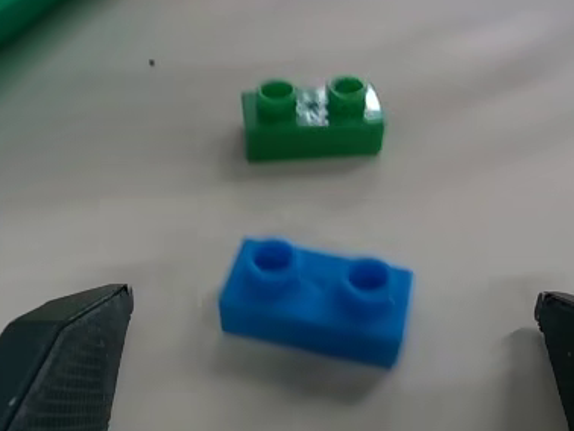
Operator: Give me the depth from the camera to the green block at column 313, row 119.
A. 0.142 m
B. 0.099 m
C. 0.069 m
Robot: A.
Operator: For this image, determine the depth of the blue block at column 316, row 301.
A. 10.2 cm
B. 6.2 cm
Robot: A.
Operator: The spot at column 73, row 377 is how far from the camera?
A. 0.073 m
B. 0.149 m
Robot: A.
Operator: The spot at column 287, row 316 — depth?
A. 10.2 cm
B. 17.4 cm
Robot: A.
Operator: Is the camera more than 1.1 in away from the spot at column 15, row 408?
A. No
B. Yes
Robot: B.
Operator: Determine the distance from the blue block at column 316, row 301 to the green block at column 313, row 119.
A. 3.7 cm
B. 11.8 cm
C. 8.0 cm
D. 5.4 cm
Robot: D.
